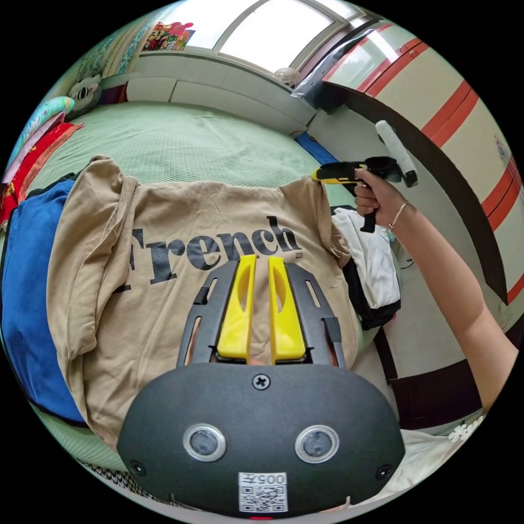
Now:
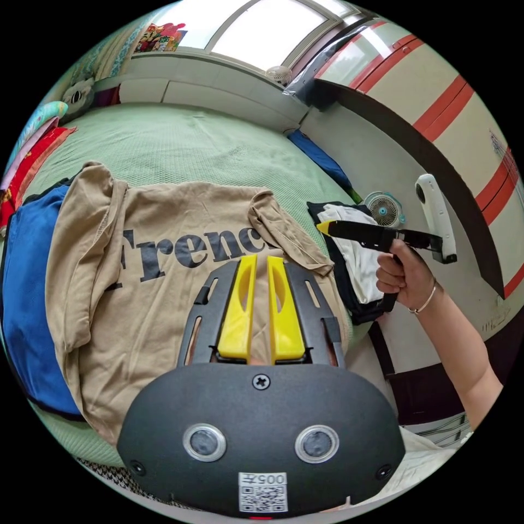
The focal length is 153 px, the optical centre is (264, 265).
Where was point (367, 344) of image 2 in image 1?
[371, 349]
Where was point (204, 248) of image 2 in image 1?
[218, 250]
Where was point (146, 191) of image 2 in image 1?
[157, 189]
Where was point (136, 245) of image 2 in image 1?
[145, 245]
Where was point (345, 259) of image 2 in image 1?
[356, 263]
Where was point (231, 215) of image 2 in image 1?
[244, 216]
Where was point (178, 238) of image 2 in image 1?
[190, 239]
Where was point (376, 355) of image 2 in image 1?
[380, 359]
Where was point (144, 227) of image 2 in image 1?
[154, 226]
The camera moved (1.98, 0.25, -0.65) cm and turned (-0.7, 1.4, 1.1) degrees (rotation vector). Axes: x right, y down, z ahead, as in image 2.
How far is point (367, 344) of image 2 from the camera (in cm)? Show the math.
Same point in image 1: (371, 349)
Lens distortion: too large to triangulate
Depth by eye ≈ 112.4 cm
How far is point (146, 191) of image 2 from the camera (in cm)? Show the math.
Same point in image 1: (157, 189)
Lens distortion: too large to triangulate
Depth by eye ≈ 20.0 cm
